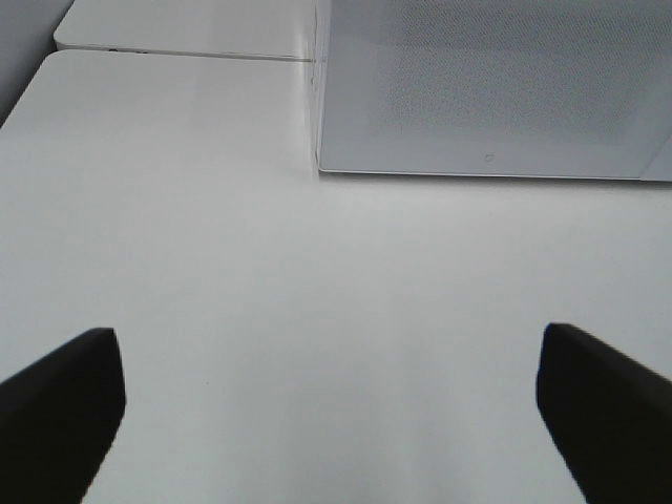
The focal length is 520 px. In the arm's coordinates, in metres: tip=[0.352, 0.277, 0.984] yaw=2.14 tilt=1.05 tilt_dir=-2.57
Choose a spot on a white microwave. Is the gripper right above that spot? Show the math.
White microwave: at (509, 88)
Spot straight below the gripper: below the image
Gap right in the image ≈ 0.162 m
Gap up in the image ≈ 0.342 m
Image right, in the arm's axes = (cos(yaw), sin(yaw)) = (cos(2.14), sin(2.14)) = (-0.539, 0.842)
Image up, in the arm's axes = (-sin(yaw), cos(yaw)) = (-0.842, -0.539)
Move = gap right × image right + gap up × image up = 0.162 × (-0.539, 0.842) + 0.342 × (-0.842, -0.539) = (-0.375, -0.048) m
Goal = tip + move = (0.352, 0.277) + (-0.375, -0.048) = (-0.023, 0.229) m
Distance to move = √((-0.375)² + (-0.048)²) = 0.378 m
Lined up (within 0.02 m)? 0.378 ≥ 0.02, so no
